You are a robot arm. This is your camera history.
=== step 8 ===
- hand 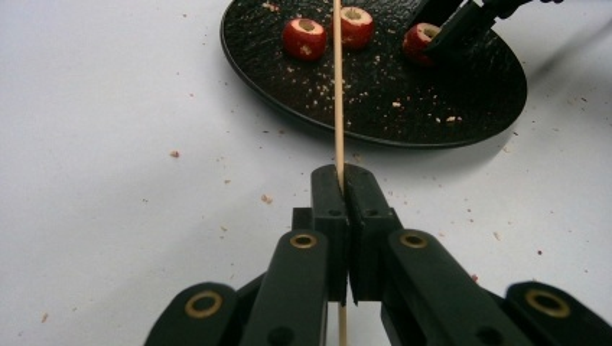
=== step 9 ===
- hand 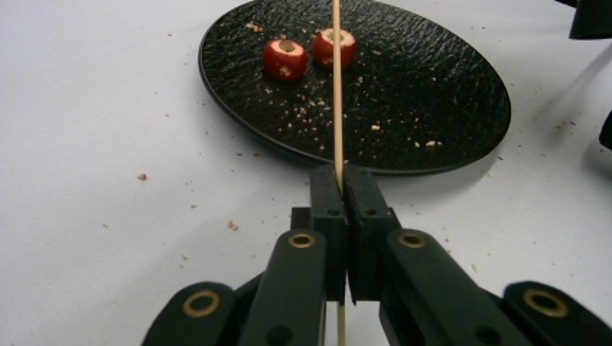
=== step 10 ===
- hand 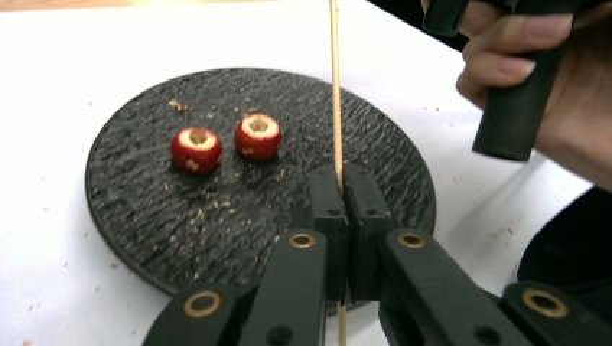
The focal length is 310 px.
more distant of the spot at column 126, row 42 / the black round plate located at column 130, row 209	the spot at column 126, row 42
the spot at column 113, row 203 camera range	15 centimeters
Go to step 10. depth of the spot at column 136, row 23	33 centimeters
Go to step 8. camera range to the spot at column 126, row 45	21 centimeters
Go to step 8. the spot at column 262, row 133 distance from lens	18 centimeters
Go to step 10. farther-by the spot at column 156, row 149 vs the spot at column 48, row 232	4 centimeters
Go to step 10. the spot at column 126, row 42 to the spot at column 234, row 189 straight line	22 centimeters
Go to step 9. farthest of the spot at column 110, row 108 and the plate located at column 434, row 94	the plate located at column 434, row 94
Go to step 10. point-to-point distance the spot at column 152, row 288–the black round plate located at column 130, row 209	4 centimeters
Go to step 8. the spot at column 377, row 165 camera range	18 centimeters
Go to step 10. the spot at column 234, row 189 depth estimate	19 centimeters
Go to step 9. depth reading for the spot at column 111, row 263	13 centimeters
